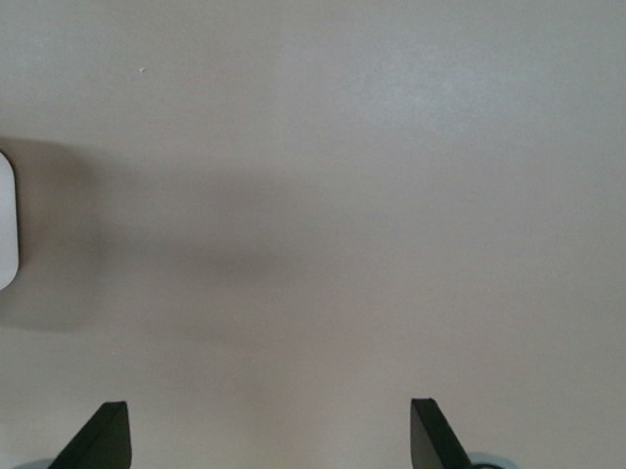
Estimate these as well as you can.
What's the camera's distance to the spot at (53, 185)? In mm, please. No need to be exact. Answer in a sentence.
Its depth is about 591 millimetres.
How far back from the lens is the spot at (197, 106)? In mm, please. No need to be exact. Tell me briefly.
Looks like 562 millimetres.
What's the spatial distance between the spot at (491, 211) and the spot at (422, 147)? In mm, please. No need to be exact. Tell me briefly.
Approximately 114 millimetres.
